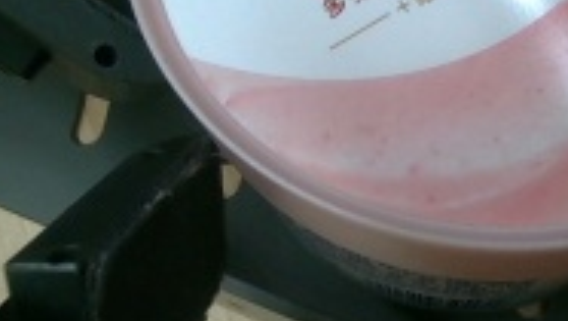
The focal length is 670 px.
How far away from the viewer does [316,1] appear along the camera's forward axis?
0.071 m

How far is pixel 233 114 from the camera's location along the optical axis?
0.225 feet

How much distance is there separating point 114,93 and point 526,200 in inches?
2.70

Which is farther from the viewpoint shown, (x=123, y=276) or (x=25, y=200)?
(x=25, y=200)

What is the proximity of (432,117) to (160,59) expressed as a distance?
1.17 inches

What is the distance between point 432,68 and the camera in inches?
2.56

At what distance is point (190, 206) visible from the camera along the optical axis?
0.081 meters

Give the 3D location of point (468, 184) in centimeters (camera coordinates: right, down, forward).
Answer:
(1.7, 0.2, 6.0)

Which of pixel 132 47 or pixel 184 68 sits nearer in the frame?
pixel 184 68

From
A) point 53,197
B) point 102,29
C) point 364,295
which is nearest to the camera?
point 102,29

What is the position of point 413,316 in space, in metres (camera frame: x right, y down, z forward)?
(0.030, 0.036, 0.152)

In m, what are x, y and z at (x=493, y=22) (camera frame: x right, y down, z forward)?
(0.021, -0.014, 0.065)

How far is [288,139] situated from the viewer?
66 millimetres

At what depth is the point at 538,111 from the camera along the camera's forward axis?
6.1 cm

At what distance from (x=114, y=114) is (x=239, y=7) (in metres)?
0.122

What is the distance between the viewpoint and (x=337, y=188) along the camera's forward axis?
6.3 centimetres

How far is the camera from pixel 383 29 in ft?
0.223

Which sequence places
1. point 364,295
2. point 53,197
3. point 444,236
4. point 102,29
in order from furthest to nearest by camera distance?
1. point 53,197
2. point 364,295
3. point 102,29
4. point 444,236

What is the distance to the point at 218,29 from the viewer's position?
73 mm

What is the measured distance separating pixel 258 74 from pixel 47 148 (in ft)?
0.435

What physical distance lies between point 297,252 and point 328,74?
0.100 meters

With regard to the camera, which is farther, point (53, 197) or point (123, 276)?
point (53, 197)
